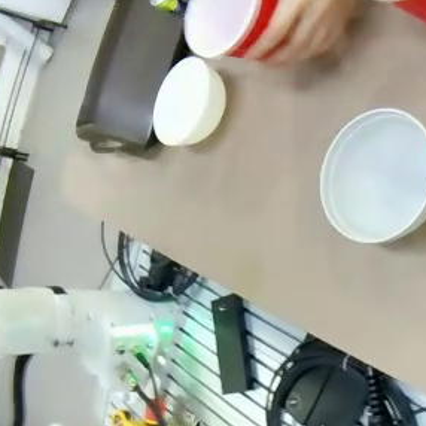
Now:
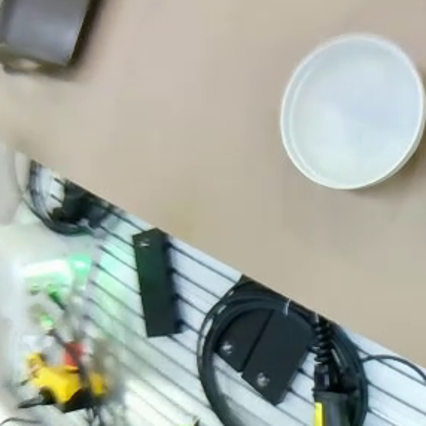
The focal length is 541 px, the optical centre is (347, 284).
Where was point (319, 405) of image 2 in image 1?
out of view
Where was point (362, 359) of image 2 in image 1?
[414, 411]
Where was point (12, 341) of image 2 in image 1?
[99, 398]
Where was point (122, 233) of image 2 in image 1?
[203, 299]
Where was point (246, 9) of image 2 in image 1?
[295, 92]
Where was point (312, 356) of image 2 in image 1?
[367, 408]
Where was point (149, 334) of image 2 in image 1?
[224, 391]
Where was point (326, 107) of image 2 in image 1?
[362, 174]
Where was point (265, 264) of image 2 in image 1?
[315, 317]
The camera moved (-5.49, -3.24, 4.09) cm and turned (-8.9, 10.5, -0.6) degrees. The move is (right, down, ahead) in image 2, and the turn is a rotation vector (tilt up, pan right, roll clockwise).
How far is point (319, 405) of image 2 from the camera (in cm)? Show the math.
Match in image 1: out of view, so can't triangulate
Depth by eye: about 57.3 cm
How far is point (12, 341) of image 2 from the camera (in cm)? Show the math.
Match in image 1: (99, 398)
Lens distortion: too large to triangulate
Depth by eye: about 92.3 cm
